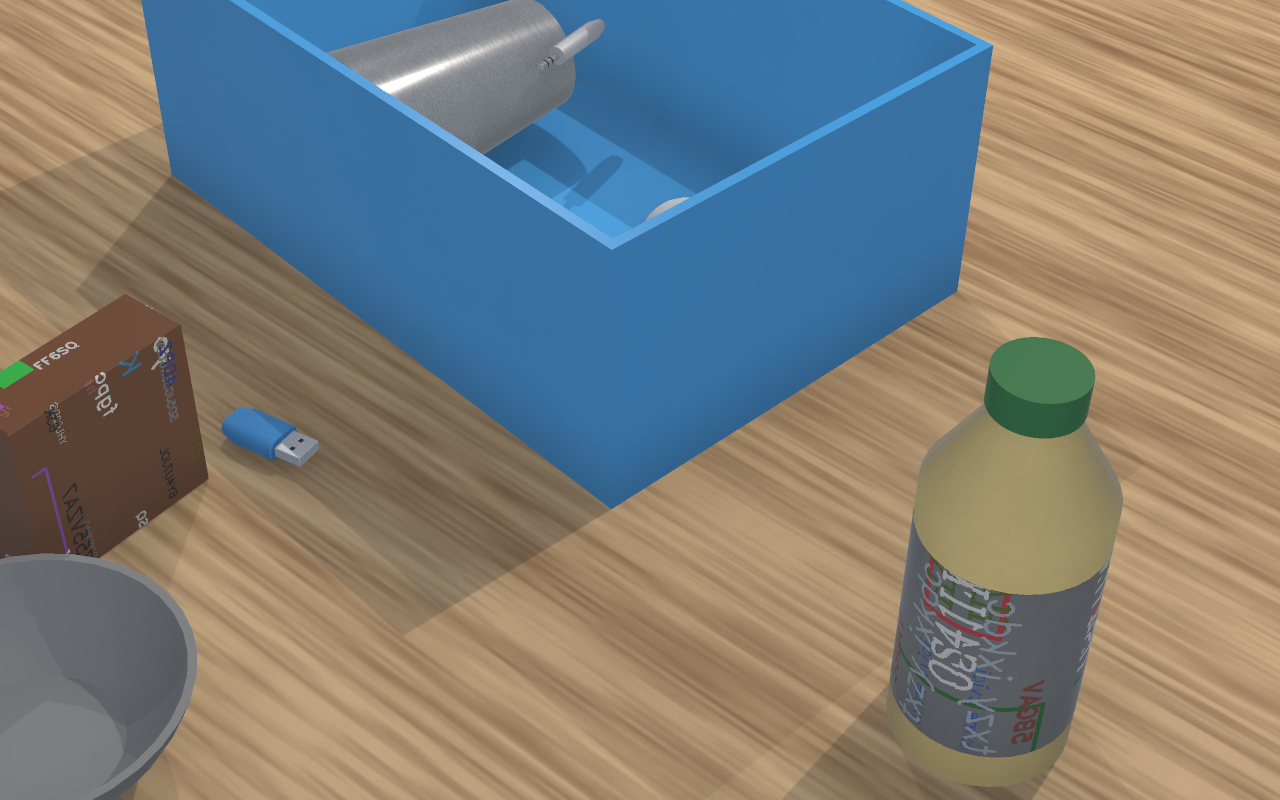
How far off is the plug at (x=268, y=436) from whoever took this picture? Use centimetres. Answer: 74.4
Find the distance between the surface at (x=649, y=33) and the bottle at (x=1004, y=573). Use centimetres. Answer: 41.5
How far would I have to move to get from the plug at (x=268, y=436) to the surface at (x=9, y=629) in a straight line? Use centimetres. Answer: 12.8
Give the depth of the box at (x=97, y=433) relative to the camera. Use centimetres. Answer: 67.8
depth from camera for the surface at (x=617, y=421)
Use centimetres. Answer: 70.4
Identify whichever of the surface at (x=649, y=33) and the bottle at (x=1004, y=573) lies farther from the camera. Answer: surface at (x=649, y=33)
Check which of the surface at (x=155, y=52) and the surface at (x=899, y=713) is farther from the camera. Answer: surface at (x=155, y=52)
